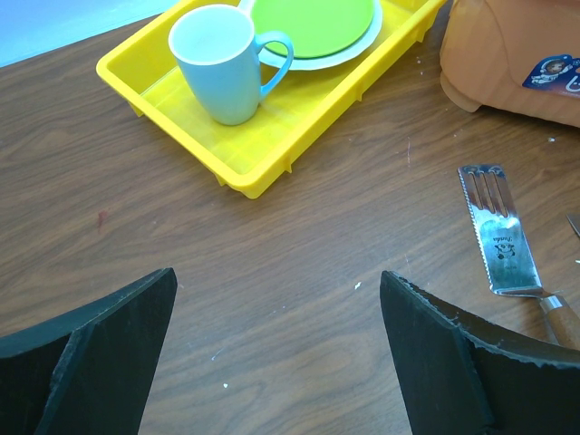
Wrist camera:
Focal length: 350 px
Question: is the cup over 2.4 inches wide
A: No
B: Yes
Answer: B

